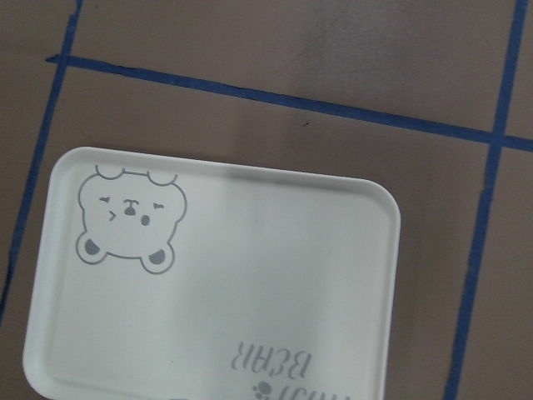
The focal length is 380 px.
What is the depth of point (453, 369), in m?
0.312
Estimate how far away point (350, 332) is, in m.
0.320
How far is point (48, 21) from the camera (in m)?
0.376
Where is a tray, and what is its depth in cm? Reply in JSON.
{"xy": [195, 279], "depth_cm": 33.8}
